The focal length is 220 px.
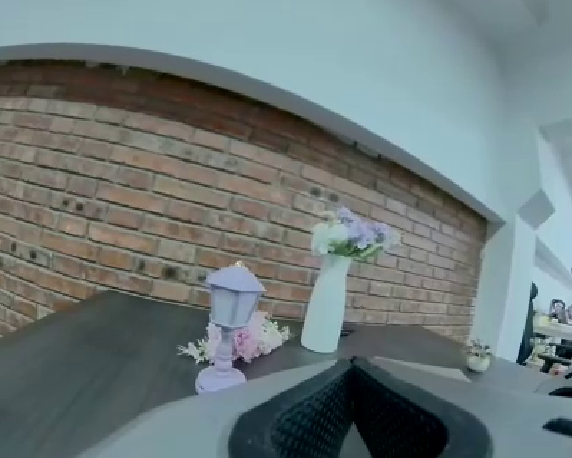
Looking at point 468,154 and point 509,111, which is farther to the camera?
point 509,111

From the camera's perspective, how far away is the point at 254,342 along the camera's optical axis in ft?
1.244

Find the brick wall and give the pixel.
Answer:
(93, 200)

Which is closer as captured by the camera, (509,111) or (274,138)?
(274,138)

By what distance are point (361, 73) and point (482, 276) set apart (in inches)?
49.17

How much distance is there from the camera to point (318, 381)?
7.4cm

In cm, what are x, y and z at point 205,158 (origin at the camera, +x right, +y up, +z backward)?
(-25.2, 21.7, -67.5)

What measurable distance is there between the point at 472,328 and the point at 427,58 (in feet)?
4.981

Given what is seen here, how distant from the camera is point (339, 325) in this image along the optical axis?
0.483 meters

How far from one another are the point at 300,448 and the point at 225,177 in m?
0.699

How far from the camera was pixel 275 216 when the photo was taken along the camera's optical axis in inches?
27.91

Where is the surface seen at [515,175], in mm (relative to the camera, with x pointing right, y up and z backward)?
(1326, 372, -830)

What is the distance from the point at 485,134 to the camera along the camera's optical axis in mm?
842

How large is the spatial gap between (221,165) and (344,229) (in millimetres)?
440

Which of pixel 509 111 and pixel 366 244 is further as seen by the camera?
pixel 509 111

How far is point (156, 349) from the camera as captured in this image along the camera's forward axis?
34.7 cm

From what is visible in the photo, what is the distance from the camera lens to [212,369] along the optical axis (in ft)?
0.921

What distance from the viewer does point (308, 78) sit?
0.618 meters
